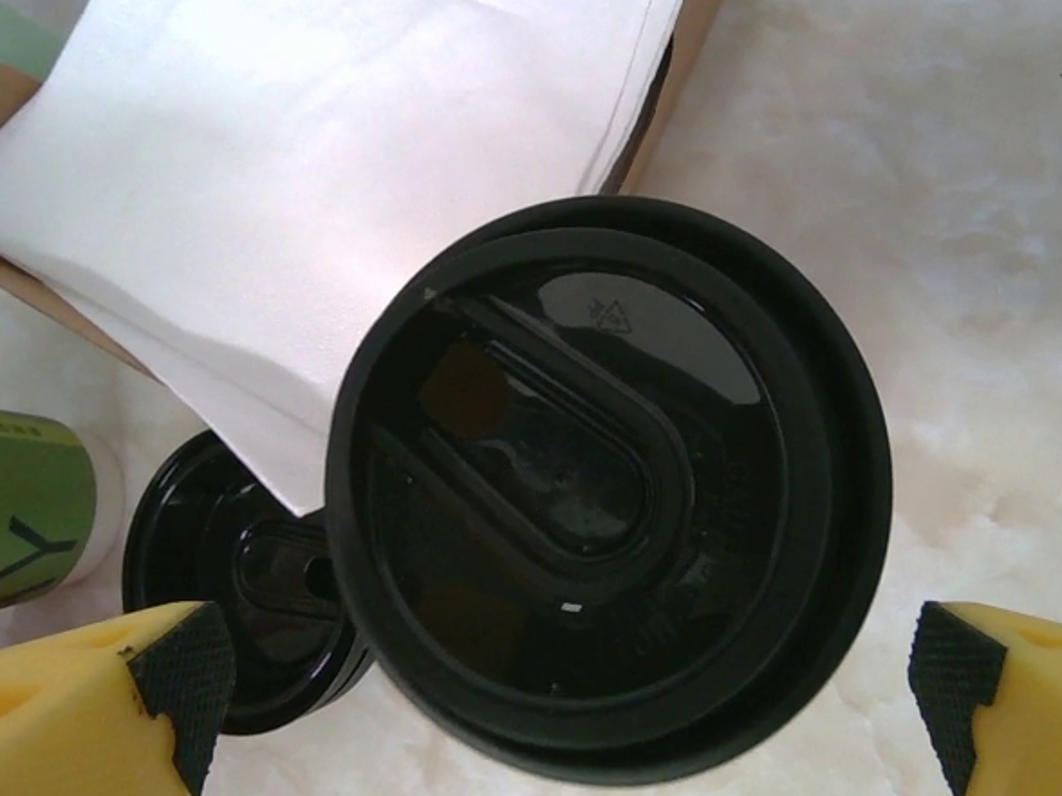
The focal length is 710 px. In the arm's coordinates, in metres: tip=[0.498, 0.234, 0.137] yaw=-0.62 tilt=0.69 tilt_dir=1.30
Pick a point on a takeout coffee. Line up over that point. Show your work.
Takeout coffee: pixel (605, 491)
Going straight down, the gripper lands at: (576, 637)
Error right in the picture ≈ 0.004 m
Error up in the picture ≈ 0.019 m
Picture right, in the arm's axes = (cos(yaw), sin(yaw)) = (cos(-0.62), sin(-0.62)) = (0.814, -0.581)
Picture up, in the arm's axes = (-sin(yaw), cos(yaw)) = (0.581, 0.814)
Move = error right * picture right + error up * picture up = 0.004 * (0.814, -0.581) + 0.019 * (0.581, 0.814) = (0.014, 0.013) m
Target = tip + move = (0.498, 0.234) + (0.014, 0.013) = (0.512, 0.247) m
Distance to move = sqrt(0.014^2 + 0.013^2) = 0.019 m
Lined up already (within 0.02 m)? 0.019 < 0.02, so yes
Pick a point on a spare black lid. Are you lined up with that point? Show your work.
Spare black lid: pixel (235, 600)
Going straight down, the gripper lands at: (576, 637)
Error right in the picture ≈ -0.143 m
Error up in the picture ≈ -0.013 m, after correcting for the viewing angle (in raw pixels, the point is above the landing spot)
Picture right, in the arm's axes = (cos(yaw), sin(yaw)) = (cos(-0.62), sin(-0.62)) = (0.814, -0.581)
Picture up, in the arm's axes = (-sin(yaw), cos(yaw)) = (0.581, 0.814)
Move = error right * picture right + error up * picture up = -0.143 * (0.814, -0.581) + (-0.013) * (0.581, 0.814) = (-0.124, 0.073) m
Target = tip + move = (0.498, 0.234) + (-0.124, 0.073) = (0.374, 0.307) m
Distance to move = sqrt((-0.124)^2 + 0.073^2) = 0.144 m
Lined up (within 0.02 m)? 0.144 >= 0.02, so no
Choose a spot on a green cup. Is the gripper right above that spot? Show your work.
Green cup: pixel (27, 515)
Going straight down, the gripper lands at: (576, 637)
Error right in the picture ≈ -0.201 m
Error up in the picture ≈ 0.014 m
Picture right, in the arm's axes = (cos(yaw), sin(yaw)) = (cos(-0.62), sin(-0.62)) = (0.814, -0.581)
Picture up, in the arm's axes = (-sin(yaw), cos(yaw)) = (0.581, 0.814)
Move = error right * picture right + error up * picture up = -0.201 * (0.814, -0.581) + 0.014 * (0.581, 0.814) = (-0.155, 0.128) m
Target = tip + move = (0.498, 0.234) + (-0.155, 0.128) = (0.343, 0.362) m
Distance to move = sqrt((-0.155)^2 + 0.128^2) = 0.201 m
Lined up (within 0.02 m)? 0.201 >= 0.02, so no
